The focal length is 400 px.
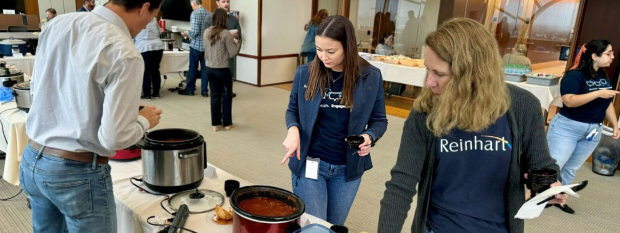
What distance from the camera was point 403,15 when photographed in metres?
6.36

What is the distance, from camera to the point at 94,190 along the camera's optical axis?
4.18 ft

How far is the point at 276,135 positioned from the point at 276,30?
10.4 feet

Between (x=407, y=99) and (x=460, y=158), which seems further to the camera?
(x=407, y=99)

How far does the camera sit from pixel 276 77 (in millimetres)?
7477

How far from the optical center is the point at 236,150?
3898 millimetres

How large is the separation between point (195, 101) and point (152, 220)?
4.59m

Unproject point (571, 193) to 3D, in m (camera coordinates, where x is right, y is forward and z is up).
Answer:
(0.58, 0.89, -0.17)

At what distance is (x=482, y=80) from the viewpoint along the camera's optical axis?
1038 millimetres

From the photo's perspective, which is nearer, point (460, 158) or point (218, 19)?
point (460, 158)

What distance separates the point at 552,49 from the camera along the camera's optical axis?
5703 millimetres

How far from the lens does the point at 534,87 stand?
14.3 feet

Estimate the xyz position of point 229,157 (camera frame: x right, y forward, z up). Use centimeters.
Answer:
(-75, 372, -38)

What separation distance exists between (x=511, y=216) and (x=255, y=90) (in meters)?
5.95

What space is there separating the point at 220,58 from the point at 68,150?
10.1 feet

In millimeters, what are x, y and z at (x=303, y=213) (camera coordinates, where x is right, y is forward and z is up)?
(-21, 1419, -343)

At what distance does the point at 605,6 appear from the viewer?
16.1 ft

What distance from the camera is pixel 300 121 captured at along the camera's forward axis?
172 centimetres

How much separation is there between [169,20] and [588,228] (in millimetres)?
8421

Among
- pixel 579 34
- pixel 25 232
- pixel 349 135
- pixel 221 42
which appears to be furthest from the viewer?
pixel 579 34

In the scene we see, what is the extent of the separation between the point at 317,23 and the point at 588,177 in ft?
12.6

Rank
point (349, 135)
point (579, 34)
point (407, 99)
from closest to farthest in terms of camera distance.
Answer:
point (349, 135), point (579, 34), point (407, 99)
